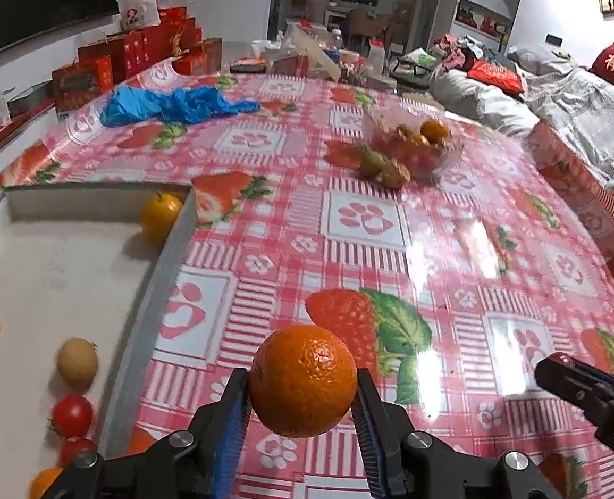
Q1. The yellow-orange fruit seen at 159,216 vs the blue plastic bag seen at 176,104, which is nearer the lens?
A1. yellow-orange fruit

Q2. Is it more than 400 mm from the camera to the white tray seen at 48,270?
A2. Nope.

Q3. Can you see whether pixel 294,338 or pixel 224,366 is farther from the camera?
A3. pixel 224,366

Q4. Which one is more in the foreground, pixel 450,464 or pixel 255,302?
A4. pixel 450,464

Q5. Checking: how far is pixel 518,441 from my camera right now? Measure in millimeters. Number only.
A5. 146

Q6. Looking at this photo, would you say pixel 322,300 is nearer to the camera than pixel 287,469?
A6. Nope.

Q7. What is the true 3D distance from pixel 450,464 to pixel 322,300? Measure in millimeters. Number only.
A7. 153

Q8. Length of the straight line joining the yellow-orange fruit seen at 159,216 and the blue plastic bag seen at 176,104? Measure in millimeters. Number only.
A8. 293

